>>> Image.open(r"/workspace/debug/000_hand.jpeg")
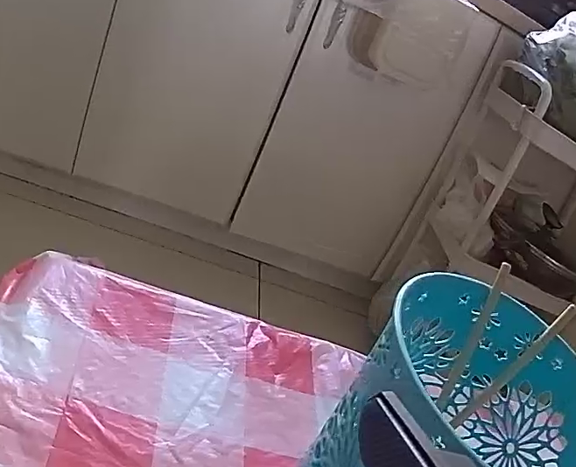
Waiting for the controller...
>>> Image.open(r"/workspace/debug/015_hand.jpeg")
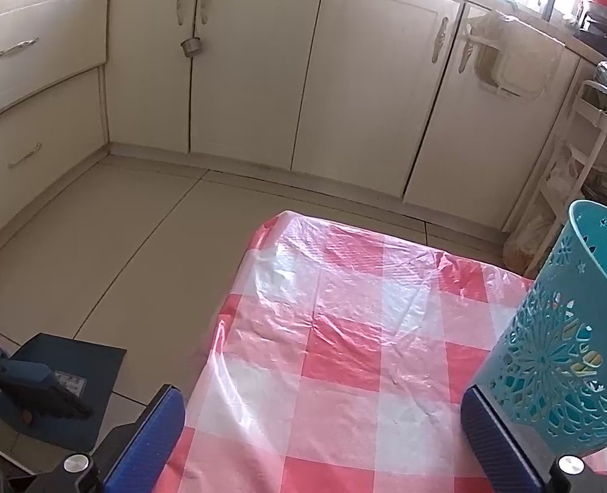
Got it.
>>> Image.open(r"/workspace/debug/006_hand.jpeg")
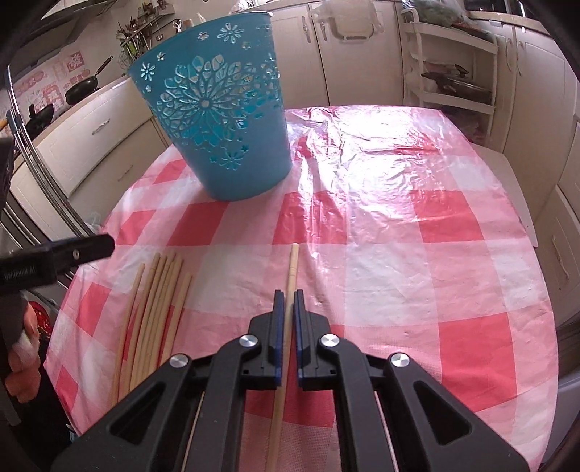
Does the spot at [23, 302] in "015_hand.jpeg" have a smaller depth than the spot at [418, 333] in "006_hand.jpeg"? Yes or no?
no
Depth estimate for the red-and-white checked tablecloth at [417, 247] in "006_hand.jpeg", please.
13.3cm
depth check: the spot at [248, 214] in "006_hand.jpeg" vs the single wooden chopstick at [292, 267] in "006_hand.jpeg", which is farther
the spot at [248, 214] in "006_hand.jpeg"
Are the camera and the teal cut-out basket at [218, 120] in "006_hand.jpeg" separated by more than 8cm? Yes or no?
yes
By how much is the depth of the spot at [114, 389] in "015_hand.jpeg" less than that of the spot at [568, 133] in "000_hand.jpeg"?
24.9cm
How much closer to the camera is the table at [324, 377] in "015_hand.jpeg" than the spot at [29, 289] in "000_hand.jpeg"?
9.5cm
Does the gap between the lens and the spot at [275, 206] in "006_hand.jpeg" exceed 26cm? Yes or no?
no
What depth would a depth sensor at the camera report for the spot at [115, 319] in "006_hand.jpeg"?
14.8cm
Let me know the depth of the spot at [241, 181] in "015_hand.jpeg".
122.4cm
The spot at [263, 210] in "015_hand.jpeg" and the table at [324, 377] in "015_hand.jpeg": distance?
91.6cm
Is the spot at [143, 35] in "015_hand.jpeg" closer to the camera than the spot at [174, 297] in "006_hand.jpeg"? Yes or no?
no
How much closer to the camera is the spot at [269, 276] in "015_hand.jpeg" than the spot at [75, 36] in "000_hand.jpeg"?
68.0cm
